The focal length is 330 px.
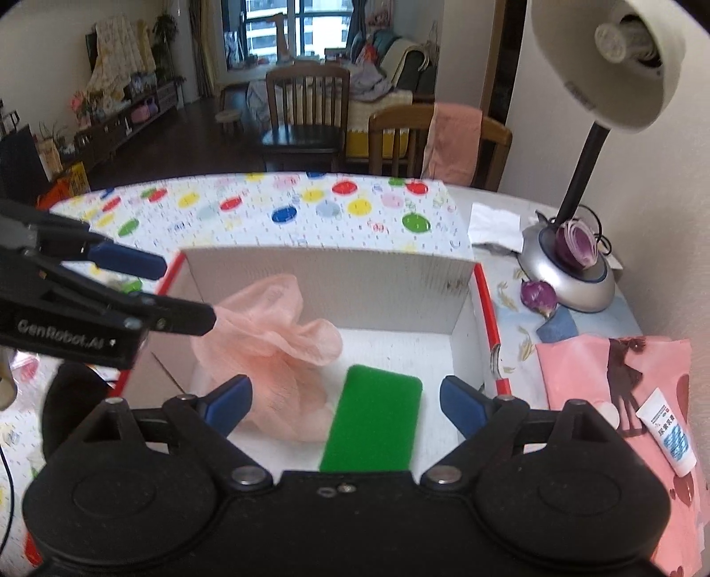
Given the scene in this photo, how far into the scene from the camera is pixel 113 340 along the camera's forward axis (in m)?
0.10

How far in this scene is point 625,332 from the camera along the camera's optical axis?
1.120ft

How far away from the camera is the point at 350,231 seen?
454 mm

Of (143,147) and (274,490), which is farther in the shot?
(143,147)

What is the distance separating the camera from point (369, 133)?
0.83 m

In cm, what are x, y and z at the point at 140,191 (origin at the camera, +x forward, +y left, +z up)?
(55.6, 43.2, 22.8)

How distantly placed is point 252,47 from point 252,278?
4777 millimetres

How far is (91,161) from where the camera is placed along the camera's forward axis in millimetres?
2008

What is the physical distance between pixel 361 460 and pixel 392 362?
0.11 metres

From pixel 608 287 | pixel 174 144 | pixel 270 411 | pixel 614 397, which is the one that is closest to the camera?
pixel 270 411

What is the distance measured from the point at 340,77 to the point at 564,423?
68.10 inches

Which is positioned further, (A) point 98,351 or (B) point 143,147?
(B) point 143,147

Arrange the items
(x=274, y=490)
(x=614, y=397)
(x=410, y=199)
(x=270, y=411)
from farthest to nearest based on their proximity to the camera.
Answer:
(x=410, y=199) → (x=614, y=397) → (x=270, y=411) → (x=274, y=490)

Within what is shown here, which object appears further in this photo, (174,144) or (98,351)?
(174,144)

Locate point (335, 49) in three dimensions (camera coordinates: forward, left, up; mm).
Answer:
(3363, 193, 3279)

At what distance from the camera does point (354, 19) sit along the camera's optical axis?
3088mm

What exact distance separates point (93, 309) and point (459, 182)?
3.285 ft

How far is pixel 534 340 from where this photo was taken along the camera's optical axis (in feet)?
1.11

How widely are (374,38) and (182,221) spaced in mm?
3724

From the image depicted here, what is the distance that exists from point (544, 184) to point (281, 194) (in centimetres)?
62.4

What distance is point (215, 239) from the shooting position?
1.454 feet

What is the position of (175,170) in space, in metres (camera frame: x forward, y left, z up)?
(2.151, 1.345, 1.014)

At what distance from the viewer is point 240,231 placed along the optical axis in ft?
1.50
